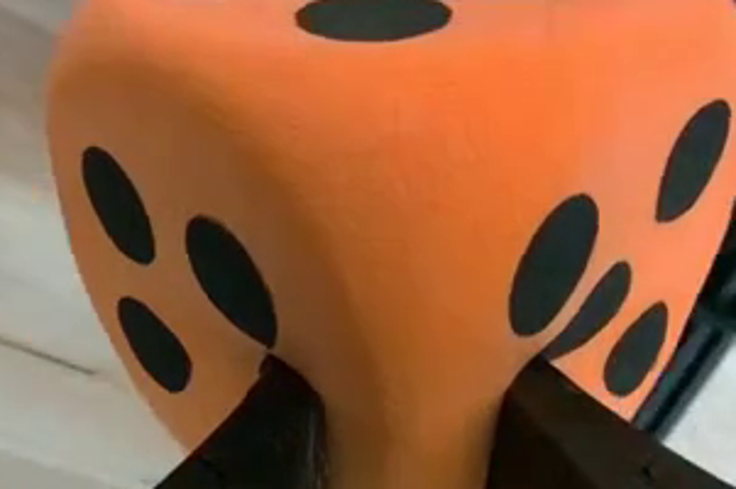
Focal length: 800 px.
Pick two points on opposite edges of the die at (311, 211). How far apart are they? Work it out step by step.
True size: about 9.6 cm
Endpoints: (52, 150), (692, 302)
Apparent size = sqrt((692 - 52)^2 + (302 - 150)^2) = 658 px
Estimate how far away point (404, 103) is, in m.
0.077
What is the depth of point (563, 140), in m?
0.082
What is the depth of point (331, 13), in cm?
8.8
